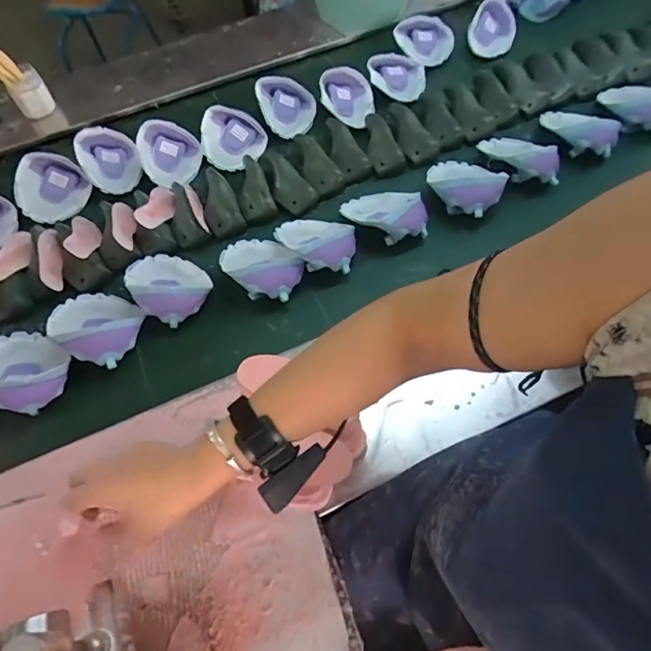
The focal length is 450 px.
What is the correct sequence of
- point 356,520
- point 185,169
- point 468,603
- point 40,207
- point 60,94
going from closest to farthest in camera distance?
1. point 468,603
2. point 356,520
3. point 40,207
4. point 185,169
5. point 60,94

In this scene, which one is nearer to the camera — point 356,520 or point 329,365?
point 329,365

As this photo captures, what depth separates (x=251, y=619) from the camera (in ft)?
1.701

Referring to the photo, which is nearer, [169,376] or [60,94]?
[169,376]

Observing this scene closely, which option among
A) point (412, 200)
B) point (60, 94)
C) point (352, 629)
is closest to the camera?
point (352, 629)

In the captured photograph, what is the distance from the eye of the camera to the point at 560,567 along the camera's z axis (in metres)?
0.244

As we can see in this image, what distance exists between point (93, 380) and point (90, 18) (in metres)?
2.284

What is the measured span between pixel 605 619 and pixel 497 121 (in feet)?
3.338

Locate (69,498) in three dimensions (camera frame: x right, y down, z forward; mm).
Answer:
(-231, 157, 410)

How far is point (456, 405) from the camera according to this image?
647 mm

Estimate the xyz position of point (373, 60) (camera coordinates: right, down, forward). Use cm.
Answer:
(11.5, -64.2, 109.8)

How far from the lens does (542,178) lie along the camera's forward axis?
2.892ft

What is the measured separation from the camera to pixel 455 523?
41.7 centimetres

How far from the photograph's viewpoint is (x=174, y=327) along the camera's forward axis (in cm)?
76.0

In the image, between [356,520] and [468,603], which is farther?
[356,520]

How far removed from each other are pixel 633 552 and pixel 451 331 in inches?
8.01

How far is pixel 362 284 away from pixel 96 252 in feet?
1.641

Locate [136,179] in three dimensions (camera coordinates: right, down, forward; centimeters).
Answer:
(-40.0, -30.9, 96.1)

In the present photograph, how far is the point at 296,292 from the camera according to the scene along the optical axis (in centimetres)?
78.7

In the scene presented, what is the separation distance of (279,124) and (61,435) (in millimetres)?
769

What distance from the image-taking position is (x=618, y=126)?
942mm

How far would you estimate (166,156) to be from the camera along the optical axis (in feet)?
3.288

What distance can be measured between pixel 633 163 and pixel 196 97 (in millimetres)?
1027
